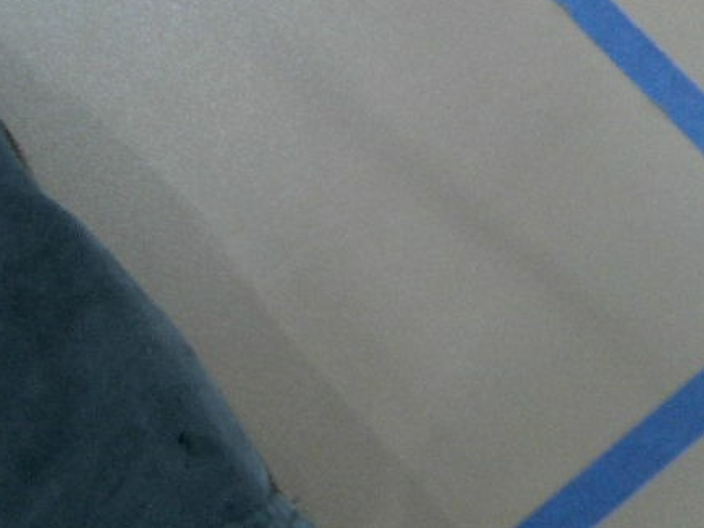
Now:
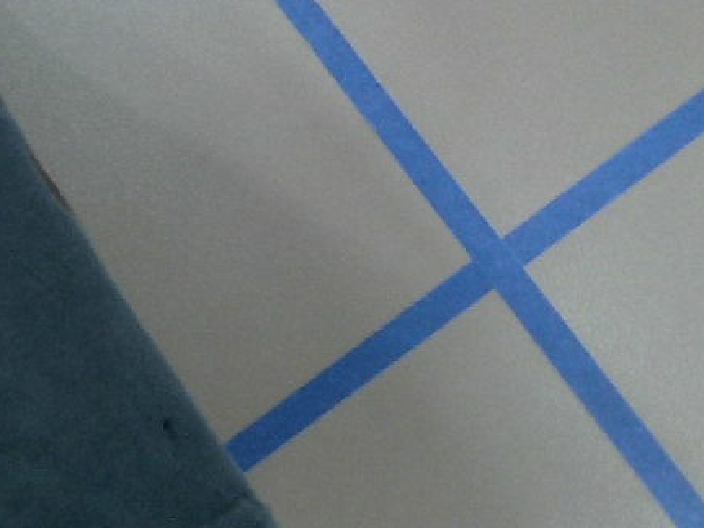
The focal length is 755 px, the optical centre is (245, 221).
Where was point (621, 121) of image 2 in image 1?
out of view
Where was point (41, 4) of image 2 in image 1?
out of view
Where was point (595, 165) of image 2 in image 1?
out of view
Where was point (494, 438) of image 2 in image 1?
out of view
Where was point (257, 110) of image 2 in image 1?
[506, 96]
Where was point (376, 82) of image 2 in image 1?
[658, 51]
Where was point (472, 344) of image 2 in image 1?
out of view
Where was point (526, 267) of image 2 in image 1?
out of view
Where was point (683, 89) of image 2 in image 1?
out of view
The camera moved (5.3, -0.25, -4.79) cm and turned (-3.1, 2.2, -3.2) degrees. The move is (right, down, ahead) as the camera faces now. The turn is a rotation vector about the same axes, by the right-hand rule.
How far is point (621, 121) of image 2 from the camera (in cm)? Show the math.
In image 1: out of view, so can't triangulate
Depth by eye ~ 22.0 cm
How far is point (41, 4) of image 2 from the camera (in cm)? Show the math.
In image 1: out of view, so can't triangulate
Depth by eye ~ 23.5 cm
